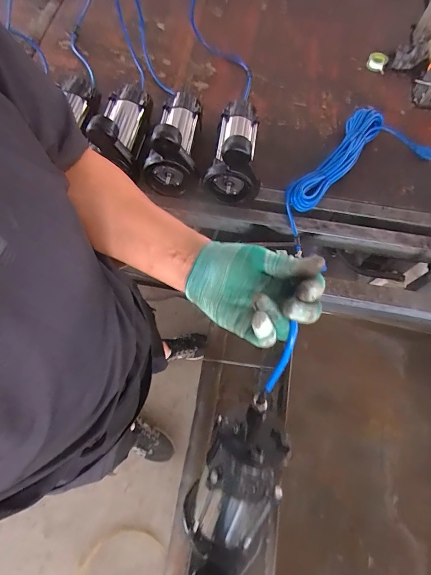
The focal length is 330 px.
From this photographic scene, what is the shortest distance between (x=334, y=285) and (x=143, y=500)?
1077mm

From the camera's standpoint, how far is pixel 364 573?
0.650 metres

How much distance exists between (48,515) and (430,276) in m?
1.444

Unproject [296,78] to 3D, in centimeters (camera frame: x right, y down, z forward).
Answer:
(23.6, -61.1, 95.8)

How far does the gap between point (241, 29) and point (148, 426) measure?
4.652 ft

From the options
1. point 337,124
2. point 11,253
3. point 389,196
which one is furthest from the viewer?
point 337,124

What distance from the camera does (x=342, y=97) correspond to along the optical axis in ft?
2.896

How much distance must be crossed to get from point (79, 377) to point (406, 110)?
1001mm

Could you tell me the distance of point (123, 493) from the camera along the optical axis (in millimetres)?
1217

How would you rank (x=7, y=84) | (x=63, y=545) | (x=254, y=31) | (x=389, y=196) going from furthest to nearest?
(x=63, y=545) > (x=254, y=31) > (x=389, y=196) > (x=7, y=84)

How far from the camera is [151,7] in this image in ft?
3.413

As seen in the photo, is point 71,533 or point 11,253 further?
point 71,533

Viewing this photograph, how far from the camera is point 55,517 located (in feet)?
3.837

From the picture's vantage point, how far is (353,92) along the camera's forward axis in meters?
0.896

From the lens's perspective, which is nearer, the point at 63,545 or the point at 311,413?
the point at 311,413

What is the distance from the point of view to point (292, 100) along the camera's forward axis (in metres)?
0.906

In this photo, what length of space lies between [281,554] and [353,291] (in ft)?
1.872

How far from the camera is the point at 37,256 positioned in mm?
250

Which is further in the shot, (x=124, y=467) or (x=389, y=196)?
(x=124, y=467)

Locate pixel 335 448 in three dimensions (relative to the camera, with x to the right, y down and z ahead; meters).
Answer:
(0.271, 0.363, 0.743)

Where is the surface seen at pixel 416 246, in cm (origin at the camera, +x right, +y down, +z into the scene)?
(44.0, -9.0, 71.9)

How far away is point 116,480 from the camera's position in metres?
1.233

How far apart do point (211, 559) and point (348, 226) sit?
65.8 cm
